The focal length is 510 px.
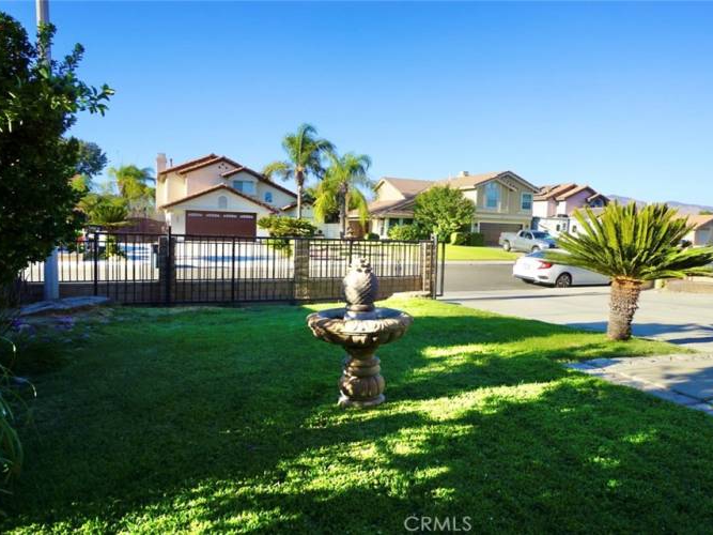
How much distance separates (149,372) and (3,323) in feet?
5.94

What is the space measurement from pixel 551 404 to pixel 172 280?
8.79 meters

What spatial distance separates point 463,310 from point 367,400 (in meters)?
6.37

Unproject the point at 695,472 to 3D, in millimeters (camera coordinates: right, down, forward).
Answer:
(2223, 1342, 3274)

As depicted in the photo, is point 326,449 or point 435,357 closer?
point 326,449

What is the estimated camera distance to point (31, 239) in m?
4.17

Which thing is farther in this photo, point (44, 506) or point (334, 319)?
point (334, 319)

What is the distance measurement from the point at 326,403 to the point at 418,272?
31.3ft

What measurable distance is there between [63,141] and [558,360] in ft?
19.3

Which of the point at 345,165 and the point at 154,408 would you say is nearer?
the point at 154,408

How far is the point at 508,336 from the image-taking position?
25.7 feet

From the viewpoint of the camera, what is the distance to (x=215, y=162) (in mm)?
39492

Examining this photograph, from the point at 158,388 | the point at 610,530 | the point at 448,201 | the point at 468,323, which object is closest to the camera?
the point at 610,530

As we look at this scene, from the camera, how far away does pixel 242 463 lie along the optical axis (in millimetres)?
3462

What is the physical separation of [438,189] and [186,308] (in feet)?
102

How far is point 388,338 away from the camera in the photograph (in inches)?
174

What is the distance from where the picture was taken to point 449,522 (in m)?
2.78

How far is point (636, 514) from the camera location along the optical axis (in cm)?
282

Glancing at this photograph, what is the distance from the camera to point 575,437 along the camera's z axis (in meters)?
3.83

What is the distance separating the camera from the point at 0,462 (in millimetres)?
3166

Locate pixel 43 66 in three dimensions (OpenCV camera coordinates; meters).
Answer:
(-2.33, -1.50, 3.95)

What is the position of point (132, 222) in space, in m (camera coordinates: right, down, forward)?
(-12.93, -2.63, 30.31)

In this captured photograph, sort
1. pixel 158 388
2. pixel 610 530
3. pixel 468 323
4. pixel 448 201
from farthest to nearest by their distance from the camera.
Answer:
pixel 448 201 → pixel 468 323 → pixel 158 388 → pixel 610 530
